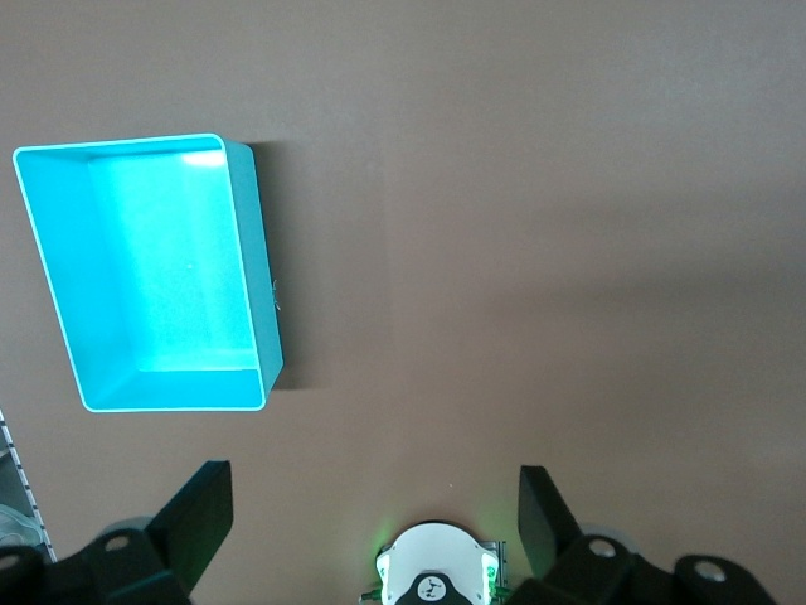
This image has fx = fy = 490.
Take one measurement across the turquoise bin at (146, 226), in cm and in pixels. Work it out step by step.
Physical size ≈ 25.5 cm
Edges: (51, 291), (267, 260)
Apparent size = √((267 - 51)² + (291 - 260)²) = 218 px
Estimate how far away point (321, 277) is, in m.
0.643
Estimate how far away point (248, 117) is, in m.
0.590
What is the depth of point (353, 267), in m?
0.636
